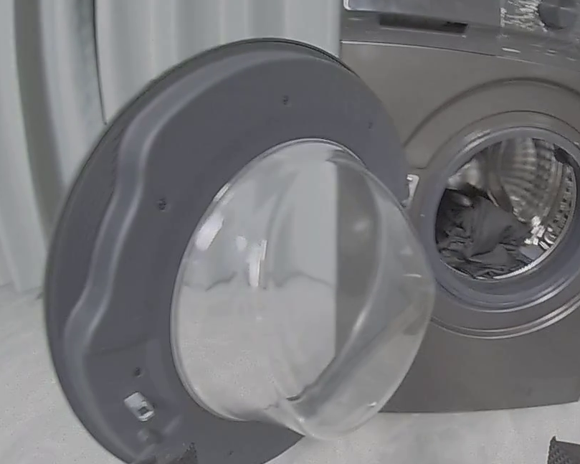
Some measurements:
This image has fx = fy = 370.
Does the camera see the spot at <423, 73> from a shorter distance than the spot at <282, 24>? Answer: Yes
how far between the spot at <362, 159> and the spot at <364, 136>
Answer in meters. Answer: 0.025 meters
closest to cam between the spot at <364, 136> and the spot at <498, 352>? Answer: The spot at <364, 136>
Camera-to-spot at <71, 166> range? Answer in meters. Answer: 1.132 meters
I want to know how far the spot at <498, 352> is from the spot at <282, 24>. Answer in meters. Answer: 0.989 meters
